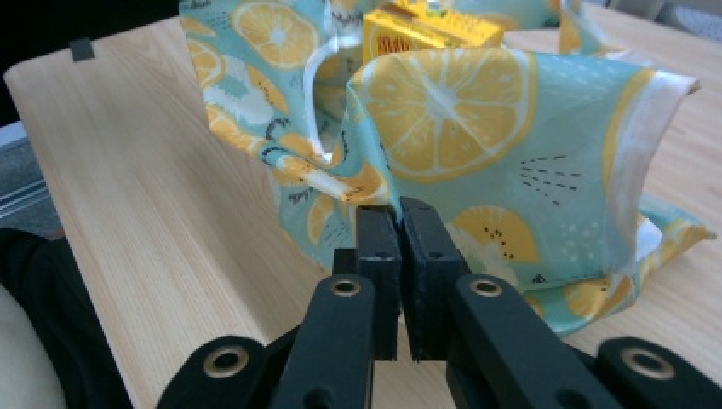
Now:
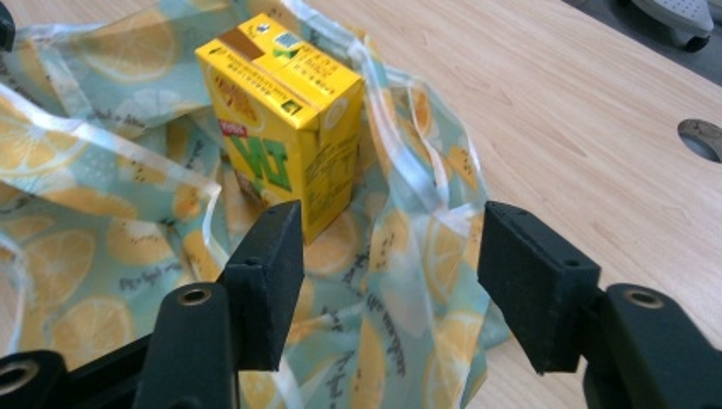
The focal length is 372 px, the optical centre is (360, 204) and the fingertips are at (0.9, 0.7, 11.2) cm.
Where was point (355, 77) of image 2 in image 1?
[496, 28]
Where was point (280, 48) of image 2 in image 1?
[431, 11]
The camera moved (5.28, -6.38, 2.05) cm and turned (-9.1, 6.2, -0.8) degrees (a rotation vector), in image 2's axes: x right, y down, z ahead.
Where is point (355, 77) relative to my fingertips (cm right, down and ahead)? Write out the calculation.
Match in image 1: (496, 28)
Lens distortion: small
Without the rotation = (496, 28) rotated by (9.1, -6.2, 0.8) degrees = (465, -41)
Shift in y = -41 − 77 = -118 px
Pixels from centre = -41 − 204 = -245 px
Depth = (focal length × move down − pixels from centre × move ahead) ÷ shift = (372 × (-6.38) − (-245) × 2.05) ÷ (-118) = (-2373.36 − (-502.25)) ÷ (-118) = -1871.11 ÷ (-118) = 15.9 cm
Right of the camera = (x − centre x) × depth ÷ focal length = (355 − 360) × 15.9 ÷ 372 = -0.2 cm
Down from the camera = (y − centre y) × depth ÷ focal length = (77 − 204) × 15.9 ÷ 372 = -5.4 cm
Offset = (right, down, depth) − fingertips = (-0.2, -5.4, 15.9) − (0.9, 0.7, 11.2) = (-1.1, -6.1, 4.7) cm
Would closing now pinch that exact spot? no
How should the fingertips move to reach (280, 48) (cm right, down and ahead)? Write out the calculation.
Match in image 1: (431, 11)
Lens distortion: small
Without the rotation = (431, 11) rotated by (9.1, -6.2, 0.8) degrees = (398, -67)
Shift in x = 398 − 280 = 118 px
Pixels from centre = 398 − 360 = 38 px
Depth = (focal length × move right − pixels from centre × move ahead) ÷ shift = (372 × 5.28 − 38 × 2.05) ÷ 118 = (1964.16 − 77.9) ÷ 118 = 1886.26 ÷ 118 = 16.0 cm
Right of the camera = (x − centre x) × depth ÷ focal length = (280 − 360) × 16.0 ÷ 372 = -3.4 cm
Down from the camera = (y − centre y) × depth ÷ focal length = (48 − 204) × 16.0 ÷ 372 = -6.7 cm
Offset = (right, down, depth) − fingertips = (-3.4, -6.7, 16.0) − (0.9, 0.7, 11.2) = (-4.3, -7.4, 4.8) cm
Would closing now pinch that exact spot? no
